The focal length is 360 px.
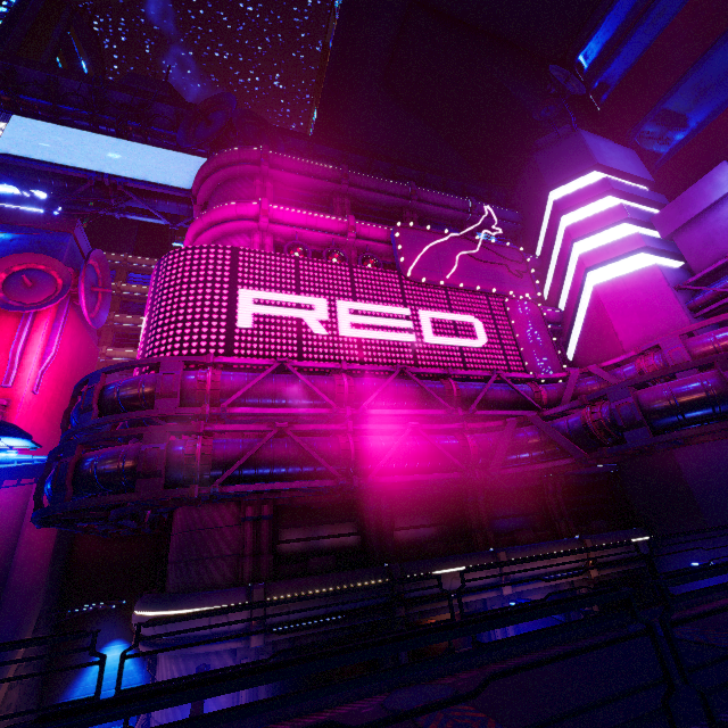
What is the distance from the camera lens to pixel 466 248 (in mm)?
23266

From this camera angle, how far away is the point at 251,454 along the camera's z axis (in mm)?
11555

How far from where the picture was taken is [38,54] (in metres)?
66.6

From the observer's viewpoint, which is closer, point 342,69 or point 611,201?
point 611,201

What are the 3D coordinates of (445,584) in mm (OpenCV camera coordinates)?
(3231, 8744, 14461)

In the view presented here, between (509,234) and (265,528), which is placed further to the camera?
(509,234)

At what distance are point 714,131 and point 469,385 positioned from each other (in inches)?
1125

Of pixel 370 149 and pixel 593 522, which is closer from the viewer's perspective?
pixel 593 522

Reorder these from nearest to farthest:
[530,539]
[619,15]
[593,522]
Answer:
[530,539], [593,522], [619,15]

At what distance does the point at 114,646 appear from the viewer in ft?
68.0

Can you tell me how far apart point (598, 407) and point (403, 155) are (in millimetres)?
55573

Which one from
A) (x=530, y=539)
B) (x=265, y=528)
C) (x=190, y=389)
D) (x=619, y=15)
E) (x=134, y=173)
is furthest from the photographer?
(x=619, y=15)

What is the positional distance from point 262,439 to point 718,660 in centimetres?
1128

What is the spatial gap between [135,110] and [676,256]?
38520mm

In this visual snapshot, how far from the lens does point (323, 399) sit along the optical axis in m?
13.7

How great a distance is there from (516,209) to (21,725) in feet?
112

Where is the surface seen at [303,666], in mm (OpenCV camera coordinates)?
(-407, 2018, 2432)

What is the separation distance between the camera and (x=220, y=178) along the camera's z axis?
22.3 meters

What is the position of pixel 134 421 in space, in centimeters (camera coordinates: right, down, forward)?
(-879, 220, 1396)

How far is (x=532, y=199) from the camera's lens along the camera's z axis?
28.0m

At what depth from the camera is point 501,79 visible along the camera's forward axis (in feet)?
126

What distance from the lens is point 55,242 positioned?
2444 centimetres

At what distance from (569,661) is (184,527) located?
13400 millimetres
